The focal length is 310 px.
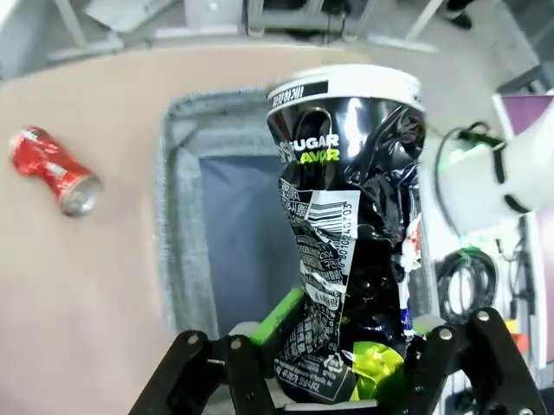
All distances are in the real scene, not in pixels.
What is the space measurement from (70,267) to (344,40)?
1562 millimetres

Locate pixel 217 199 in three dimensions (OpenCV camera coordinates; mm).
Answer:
(-61, -13, 320)

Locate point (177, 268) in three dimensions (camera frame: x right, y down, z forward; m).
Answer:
(-0.097, 0.054, 0.290)

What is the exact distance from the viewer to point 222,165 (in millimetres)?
328

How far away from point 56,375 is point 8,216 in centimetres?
19.9

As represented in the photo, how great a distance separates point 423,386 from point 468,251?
1.655 feet

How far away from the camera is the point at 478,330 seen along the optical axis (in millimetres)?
95

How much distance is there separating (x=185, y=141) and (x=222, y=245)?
113mm

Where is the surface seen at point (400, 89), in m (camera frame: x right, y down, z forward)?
(0.042, -0.042, 0.095)

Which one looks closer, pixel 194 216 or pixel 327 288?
pixel 327 288

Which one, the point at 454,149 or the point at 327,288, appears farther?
the point at 454,149

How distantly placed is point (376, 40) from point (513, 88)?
3.297 ft

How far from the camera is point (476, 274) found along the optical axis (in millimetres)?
485

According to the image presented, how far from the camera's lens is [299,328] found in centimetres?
12.5

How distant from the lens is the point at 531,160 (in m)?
0.306

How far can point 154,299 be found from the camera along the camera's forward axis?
29.7cm

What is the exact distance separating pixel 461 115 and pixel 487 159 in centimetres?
134.5

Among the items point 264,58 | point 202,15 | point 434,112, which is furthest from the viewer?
point 434,112

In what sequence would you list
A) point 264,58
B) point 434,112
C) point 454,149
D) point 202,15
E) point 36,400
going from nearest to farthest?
point 36,400 → point 264,58 → point 454,149 → point 202,15 → point 434,112

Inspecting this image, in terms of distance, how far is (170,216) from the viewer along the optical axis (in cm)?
29.1

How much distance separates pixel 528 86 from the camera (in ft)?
4.695

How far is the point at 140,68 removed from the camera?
0.353 meters
